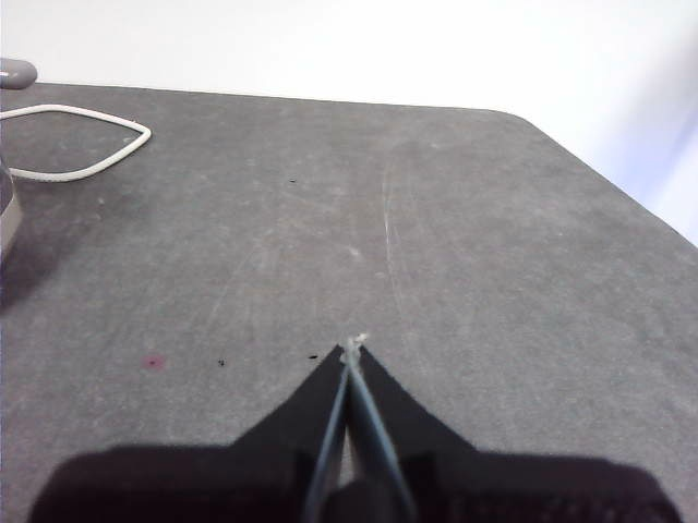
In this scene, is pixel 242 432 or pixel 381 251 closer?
pixel 242 432

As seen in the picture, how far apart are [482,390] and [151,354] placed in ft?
0.63

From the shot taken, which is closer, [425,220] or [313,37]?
[425,220]

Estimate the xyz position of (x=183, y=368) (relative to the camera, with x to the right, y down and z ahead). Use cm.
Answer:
(-9.7, 6.1, 27.4)

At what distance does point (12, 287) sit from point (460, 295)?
0.975 ft

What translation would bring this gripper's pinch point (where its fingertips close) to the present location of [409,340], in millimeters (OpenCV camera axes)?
(33, 26, 180)

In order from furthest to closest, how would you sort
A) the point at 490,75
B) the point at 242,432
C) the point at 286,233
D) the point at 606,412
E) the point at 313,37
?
the point at 490,75 → the point at 313,37 → the point at 286,233 → the point at 606,412 → the point at 242,432

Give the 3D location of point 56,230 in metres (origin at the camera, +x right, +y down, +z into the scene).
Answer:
(-0.225, -0.022, 0.369)

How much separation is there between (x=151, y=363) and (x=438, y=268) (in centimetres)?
21.7

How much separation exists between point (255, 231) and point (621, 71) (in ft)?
2.25

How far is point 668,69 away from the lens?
791 mm

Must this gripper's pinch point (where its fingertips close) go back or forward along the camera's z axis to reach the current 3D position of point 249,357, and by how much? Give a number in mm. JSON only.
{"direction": "forward", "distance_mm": 152}

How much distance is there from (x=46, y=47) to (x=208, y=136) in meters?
0.28

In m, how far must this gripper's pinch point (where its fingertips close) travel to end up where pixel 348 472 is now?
0.12

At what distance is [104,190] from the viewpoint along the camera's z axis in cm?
42.6

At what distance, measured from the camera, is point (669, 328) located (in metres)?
0.36

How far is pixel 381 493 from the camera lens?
8.4cm

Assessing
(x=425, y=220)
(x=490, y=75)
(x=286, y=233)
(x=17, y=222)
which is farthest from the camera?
(x=490, y=75)

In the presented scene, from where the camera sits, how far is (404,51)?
708 mm

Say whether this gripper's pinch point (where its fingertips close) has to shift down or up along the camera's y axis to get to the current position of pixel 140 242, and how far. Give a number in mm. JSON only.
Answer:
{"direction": "up", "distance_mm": 39}

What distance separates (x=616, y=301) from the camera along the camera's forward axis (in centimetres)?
37.6

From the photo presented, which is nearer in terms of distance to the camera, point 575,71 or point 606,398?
point 606,398

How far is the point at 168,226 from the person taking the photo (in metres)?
0.39

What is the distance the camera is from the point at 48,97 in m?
0.60

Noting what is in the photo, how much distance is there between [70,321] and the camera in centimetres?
29.3

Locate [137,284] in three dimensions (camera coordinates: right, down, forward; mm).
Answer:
(-146, 17, 328)

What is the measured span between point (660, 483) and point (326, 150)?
437 mm
